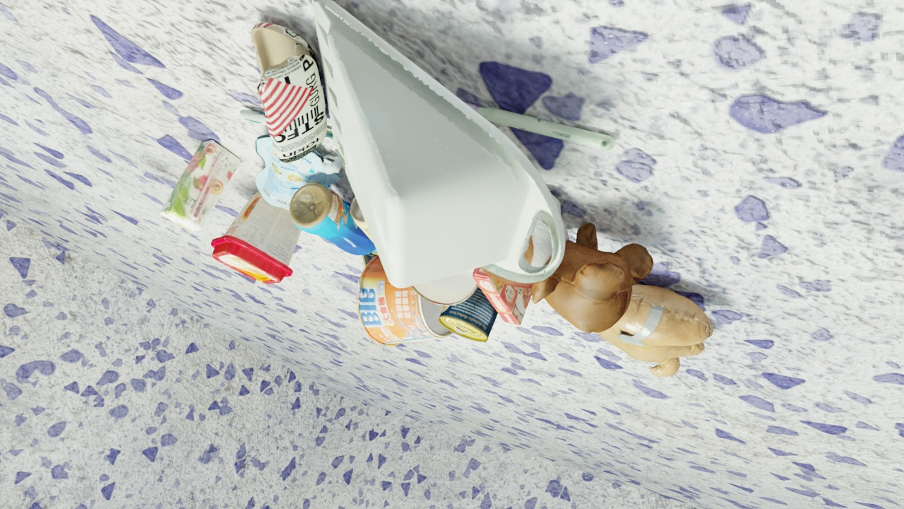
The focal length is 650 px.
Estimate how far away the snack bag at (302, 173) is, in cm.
86.3
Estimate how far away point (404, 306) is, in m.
0.946
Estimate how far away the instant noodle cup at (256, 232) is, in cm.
101.3
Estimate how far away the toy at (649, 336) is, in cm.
84.8
